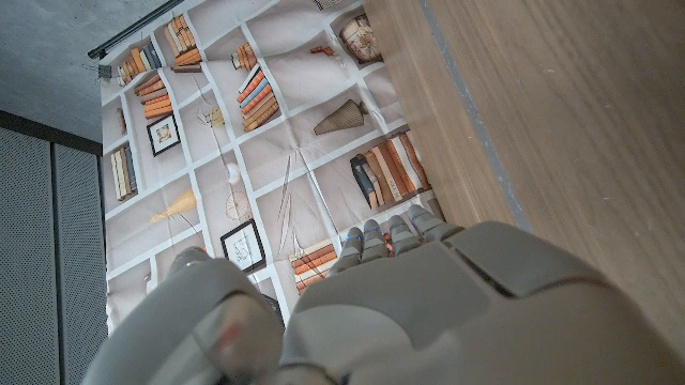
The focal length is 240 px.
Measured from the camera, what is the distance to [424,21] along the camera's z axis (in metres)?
0.311

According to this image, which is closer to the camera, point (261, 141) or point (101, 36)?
point (261, 141)

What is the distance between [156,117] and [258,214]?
1.521ft

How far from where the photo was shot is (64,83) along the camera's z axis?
100.8cm

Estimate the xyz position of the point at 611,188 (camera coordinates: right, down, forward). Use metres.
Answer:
(0.163, -0.006, 0.141)

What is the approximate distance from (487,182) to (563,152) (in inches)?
4.56

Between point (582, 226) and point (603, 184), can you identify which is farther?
point (582, 226)

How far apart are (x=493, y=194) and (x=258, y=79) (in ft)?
2.030

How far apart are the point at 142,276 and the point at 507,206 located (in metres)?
0.779

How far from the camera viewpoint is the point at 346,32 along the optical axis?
62.1cm

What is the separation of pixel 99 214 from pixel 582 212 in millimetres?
1830

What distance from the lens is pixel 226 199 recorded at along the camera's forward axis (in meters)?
0.597

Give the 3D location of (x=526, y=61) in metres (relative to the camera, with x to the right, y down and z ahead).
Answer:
(0.137, -0.092, 0.173)

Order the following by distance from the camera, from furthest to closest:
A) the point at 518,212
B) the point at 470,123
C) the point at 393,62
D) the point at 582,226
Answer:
the point at 393,62, the point at 470,123, the point at 518,212, the point at 582,226

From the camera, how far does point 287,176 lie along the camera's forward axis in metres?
0.572

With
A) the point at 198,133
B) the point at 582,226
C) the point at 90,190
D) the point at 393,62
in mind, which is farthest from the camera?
the point at 90,190

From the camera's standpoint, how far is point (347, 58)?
60.4cm

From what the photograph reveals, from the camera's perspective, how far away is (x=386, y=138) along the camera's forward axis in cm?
54.5

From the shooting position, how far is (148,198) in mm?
655

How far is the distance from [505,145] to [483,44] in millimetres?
87

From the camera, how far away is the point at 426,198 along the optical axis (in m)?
0.498

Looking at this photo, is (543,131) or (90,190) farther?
(90,190)

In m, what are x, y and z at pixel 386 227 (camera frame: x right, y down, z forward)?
(0.103, 0.054, 0.492)
